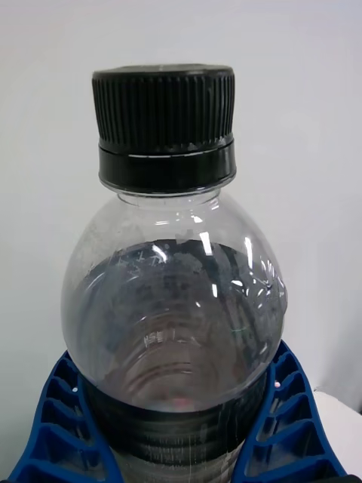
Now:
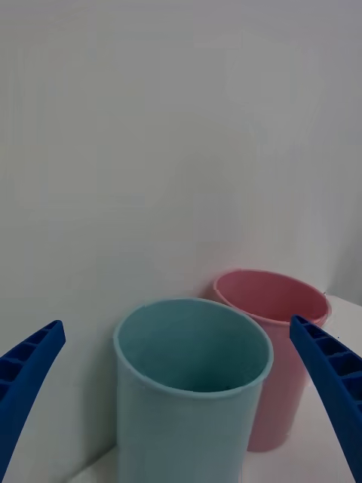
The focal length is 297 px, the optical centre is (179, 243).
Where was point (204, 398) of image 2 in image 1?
out of view
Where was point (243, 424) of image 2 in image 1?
out of view
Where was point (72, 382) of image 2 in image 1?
out of view
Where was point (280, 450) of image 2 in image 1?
out of view
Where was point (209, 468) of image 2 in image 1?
out of view
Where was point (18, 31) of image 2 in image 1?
out of view
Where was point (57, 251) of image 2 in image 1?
out of view
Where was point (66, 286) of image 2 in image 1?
out of view
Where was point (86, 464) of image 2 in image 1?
out of view
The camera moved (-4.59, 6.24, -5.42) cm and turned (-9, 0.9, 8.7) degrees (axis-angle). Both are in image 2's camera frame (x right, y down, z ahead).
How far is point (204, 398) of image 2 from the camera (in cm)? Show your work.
Same point in image 1: out of view, so can't triangulate
Estimated depth ~ 24.3 cm
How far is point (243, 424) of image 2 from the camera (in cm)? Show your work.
Same point in image 1: out of view, so can't triangulate
Estimated depth ~ 28.1 cm
